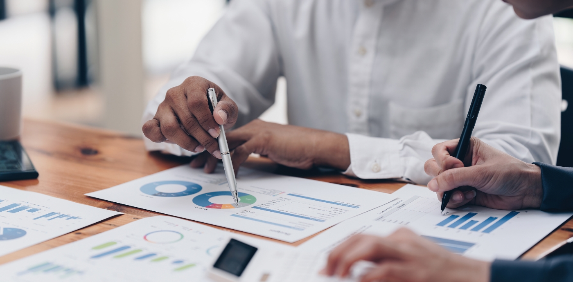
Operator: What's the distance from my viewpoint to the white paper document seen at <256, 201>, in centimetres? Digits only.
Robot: 76
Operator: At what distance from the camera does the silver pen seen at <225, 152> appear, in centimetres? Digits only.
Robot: 79
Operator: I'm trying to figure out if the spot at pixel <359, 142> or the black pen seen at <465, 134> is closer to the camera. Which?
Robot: black pen seen at <465, 134>
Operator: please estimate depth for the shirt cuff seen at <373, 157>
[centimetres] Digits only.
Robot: 86
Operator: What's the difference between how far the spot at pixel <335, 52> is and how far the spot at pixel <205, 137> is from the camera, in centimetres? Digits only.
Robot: 28
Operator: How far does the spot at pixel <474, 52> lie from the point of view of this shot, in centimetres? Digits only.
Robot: 100
